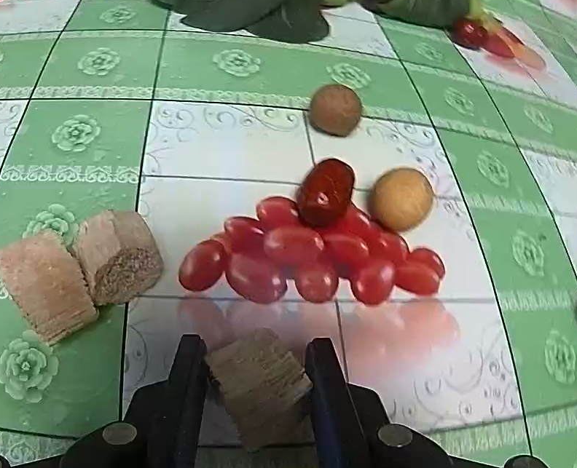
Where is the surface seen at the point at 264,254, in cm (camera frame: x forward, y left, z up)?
(15.2, 0.8, -0.7)

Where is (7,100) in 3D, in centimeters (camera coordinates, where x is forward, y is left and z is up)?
(17.0, 12.7, 6.2)

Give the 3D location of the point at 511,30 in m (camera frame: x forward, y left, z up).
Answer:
(0.340, -0.203, 0.183)

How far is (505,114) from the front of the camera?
24.3 centimetres

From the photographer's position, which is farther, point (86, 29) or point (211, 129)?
point (86, 29)

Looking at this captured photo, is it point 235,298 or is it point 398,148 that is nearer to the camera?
point 235,298

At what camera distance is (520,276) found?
17.2cm

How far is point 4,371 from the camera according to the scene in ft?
0.358

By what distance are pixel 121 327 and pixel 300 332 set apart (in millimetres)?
55

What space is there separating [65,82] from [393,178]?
151 millimetres

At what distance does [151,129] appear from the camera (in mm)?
175

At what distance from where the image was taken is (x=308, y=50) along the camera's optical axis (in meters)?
0.231

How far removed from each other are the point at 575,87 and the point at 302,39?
0.247 m

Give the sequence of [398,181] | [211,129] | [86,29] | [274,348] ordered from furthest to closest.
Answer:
[86,29], [211,129], [398,181], [274,348]

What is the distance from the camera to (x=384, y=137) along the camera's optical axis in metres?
0.201

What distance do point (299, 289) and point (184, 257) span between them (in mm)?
39

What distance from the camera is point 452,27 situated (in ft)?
0.928

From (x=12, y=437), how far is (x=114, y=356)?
0.132 feet

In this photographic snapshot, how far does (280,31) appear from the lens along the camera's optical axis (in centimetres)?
23.6

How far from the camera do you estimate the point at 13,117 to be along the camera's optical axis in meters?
0.165

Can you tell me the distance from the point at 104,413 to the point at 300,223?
0.092m

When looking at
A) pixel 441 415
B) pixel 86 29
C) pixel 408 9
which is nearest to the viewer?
pixel 441 415
